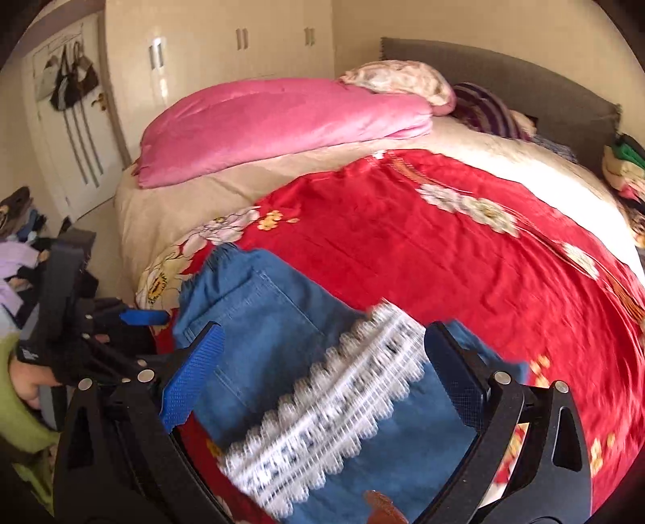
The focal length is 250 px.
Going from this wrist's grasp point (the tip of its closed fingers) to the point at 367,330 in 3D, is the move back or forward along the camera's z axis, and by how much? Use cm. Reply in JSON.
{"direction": "forward", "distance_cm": 7.1}

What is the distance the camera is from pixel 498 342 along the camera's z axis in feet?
0.68

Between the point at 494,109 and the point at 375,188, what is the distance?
1.26 metres

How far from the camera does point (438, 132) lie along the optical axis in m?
0.88

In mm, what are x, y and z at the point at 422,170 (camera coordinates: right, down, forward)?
(228, -198, 507)

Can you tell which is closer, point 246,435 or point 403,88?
point 246,435

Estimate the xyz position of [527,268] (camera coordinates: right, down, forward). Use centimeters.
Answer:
(30.3, 1.6, 27.3)

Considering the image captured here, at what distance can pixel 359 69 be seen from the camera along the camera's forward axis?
95.9 centimetres

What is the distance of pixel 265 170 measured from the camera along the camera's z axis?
56.3cm

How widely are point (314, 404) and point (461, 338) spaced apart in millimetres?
143

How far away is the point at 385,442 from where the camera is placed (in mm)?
142

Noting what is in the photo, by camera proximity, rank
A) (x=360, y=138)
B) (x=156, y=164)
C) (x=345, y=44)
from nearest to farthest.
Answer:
(x=156, y=164) < (x=360, y=138) < (x=345, y=44)

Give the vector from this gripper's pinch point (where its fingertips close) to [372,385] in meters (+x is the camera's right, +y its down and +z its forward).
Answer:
(0.037, 0.061, 0.040)

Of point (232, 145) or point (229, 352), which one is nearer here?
point (229, 352)

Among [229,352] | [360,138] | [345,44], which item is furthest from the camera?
[345,44]

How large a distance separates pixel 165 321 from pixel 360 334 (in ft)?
0.71

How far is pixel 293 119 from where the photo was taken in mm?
616

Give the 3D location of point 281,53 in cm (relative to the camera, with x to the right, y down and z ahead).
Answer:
(-39.4, -201.0, 181.2)

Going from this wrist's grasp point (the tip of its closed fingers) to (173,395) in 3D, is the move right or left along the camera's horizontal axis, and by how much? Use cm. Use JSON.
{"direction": "left", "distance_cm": 5.1}

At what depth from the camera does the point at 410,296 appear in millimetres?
261

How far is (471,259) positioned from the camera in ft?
0.96

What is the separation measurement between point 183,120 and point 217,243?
0.53m

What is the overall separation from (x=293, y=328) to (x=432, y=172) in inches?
18.51

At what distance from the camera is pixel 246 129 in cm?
57.8

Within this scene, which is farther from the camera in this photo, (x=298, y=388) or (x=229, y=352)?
(x=229, y=352)

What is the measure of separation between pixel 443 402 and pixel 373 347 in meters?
0.08

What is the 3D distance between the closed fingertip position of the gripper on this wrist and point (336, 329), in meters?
0.10
